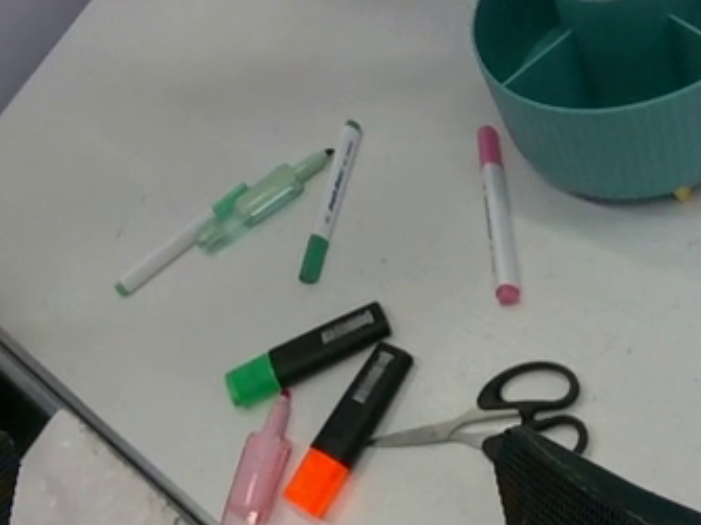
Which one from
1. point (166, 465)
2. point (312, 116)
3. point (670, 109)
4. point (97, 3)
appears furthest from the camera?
point (97, 3)

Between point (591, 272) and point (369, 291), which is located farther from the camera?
point (369, 291)

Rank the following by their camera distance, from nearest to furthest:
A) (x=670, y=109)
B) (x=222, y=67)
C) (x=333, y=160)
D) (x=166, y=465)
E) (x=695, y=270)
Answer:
(x=670, y=109), (x=695, y=270), (x=166, y=465), (x=333, y=160), (x=222, y=67)

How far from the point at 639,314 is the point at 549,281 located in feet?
0.17

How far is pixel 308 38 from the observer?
651 millimetres

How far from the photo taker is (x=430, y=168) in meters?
0.54

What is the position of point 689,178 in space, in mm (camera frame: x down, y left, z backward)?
(-40, -166, -428)

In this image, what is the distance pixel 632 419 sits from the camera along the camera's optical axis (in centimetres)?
40.5

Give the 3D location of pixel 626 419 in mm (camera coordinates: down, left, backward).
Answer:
(76, -132, -406)

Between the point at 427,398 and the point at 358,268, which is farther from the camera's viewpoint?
the point at 358,268

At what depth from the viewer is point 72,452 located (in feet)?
1.73

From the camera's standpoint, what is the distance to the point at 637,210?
462mm

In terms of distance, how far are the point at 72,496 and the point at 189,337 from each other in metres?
0.13

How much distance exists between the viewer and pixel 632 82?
43.0 cm

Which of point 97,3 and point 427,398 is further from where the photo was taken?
point 97,3

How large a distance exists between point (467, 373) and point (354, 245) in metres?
0.12

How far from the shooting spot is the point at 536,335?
44.7 cm

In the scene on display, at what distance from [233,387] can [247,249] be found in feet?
0.36

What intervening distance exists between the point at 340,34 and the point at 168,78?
0.530 ft

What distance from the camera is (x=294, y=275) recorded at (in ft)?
1.76

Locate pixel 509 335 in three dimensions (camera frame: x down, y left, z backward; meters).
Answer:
(0.040, -0.085, -0.453)

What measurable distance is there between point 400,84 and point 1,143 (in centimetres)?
41.1

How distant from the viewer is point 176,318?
55.7 centimetres
